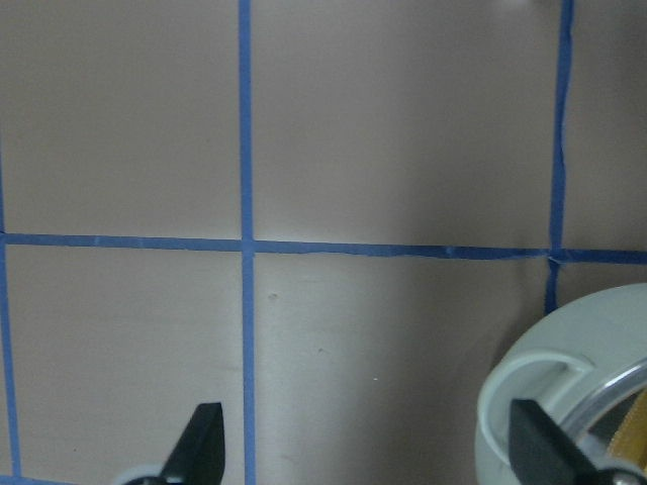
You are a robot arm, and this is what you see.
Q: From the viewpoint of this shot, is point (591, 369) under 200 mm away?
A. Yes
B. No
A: B
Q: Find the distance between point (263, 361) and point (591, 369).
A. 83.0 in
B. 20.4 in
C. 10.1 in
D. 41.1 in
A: C
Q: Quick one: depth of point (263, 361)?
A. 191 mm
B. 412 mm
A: B
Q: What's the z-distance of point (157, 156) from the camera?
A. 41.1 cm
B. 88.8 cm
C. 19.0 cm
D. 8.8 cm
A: A
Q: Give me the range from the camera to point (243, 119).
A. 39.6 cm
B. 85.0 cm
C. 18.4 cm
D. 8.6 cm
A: A
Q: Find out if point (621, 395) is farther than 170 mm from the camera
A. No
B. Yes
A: B
